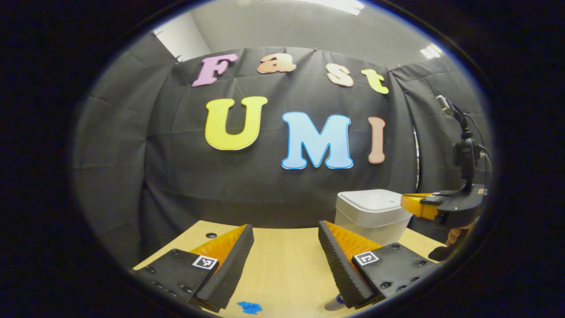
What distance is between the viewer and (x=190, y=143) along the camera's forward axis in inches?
27.38

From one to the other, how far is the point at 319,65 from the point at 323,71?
0.077 metres

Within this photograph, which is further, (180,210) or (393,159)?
(393,159)

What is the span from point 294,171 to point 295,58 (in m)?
0.945

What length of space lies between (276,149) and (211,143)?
366 mm

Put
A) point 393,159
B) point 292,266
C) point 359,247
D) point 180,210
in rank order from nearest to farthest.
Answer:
point 359,247 < point 292,266 < point 180,210 < point 393,159

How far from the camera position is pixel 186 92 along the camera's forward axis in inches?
26.65

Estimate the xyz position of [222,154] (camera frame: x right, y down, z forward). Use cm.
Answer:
(-32.5, -5.5, 72.2)

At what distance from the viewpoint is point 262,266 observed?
0.404 metres

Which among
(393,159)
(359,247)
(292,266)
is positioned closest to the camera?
(359,247)

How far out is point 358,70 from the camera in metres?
0.828

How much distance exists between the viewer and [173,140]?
678 mm

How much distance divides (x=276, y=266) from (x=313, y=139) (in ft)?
2.372

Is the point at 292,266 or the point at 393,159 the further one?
the point at 393,159

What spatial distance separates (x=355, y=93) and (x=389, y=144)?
0.511m

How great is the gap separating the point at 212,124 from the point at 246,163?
322 mm

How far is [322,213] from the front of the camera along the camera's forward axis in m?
0.784

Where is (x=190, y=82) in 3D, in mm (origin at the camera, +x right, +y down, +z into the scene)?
(-643, -650, 676)

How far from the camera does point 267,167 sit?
0.751 meters

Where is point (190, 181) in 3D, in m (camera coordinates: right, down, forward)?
(-0.539, 0.121, 0.698)

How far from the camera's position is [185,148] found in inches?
27.22

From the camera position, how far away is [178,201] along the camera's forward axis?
0.688m
